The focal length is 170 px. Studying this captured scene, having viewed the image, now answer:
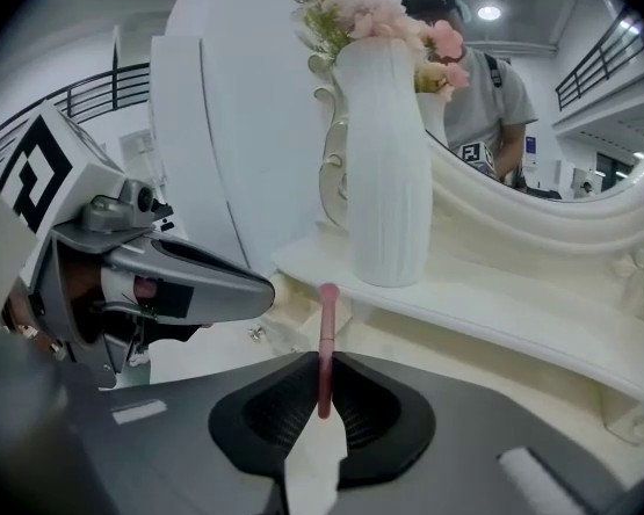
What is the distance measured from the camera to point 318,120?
303 mm

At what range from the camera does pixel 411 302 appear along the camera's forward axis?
0.156 m

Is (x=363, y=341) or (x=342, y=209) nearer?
(x=363, y=341)

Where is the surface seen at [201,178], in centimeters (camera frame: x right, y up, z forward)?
(-57.9, 38.6, 71.3)

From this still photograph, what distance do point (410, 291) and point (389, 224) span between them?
75 millimetres

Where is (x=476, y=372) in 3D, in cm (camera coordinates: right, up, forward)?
(18.6, -13.7, 14.3)

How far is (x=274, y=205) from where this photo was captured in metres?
0.542

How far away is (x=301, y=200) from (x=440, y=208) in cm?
32.9

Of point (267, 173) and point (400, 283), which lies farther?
point (267, 173)

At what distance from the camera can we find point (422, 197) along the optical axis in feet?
0.456

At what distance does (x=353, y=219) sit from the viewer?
0.177 m

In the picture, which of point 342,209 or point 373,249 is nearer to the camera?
point 373,249

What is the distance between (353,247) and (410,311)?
9.1cm

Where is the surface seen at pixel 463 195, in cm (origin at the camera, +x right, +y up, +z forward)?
(15.7, 7.1, 15.9)

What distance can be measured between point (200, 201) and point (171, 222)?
1.451 m

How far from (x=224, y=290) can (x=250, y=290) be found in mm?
18

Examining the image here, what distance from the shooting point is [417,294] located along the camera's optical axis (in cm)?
16.4

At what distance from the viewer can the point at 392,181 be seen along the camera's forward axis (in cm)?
13.3

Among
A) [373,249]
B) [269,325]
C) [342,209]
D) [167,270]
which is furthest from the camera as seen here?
[342,209]

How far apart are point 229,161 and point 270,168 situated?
1.142 feet

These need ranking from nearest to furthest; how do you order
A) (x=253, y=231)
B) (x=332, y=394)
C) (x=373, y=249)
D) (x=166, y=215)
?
(x=332, y=394)
(x=373, y=249)
(x=253, y=231)
(x=166, y=215)

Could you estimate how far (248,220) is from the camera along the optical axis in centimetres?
73.7

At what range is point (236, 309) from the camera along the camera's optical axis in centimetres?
10.3
